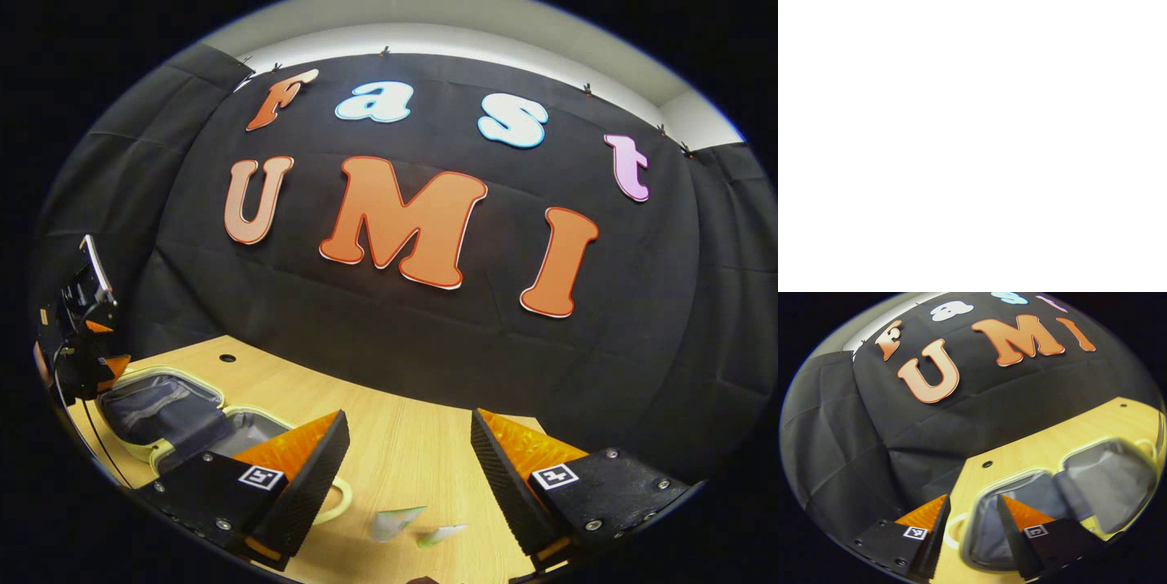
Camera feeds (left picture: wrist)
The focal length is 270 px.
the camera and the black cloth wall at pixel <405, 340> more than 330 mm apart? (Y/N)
Y

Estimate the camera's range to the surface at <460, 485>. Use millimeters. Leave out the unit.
346

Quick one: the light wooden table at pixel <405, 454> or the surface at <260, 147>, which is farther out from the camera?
surface at <260, 147>

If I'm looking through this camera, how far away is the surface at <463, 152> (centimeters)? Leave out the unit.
52.5

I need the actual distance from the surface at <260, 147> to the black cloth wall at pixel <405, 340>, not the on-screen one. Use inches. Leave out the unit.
32.0

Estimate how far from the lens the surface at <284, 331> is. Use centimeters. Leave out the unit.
72.2

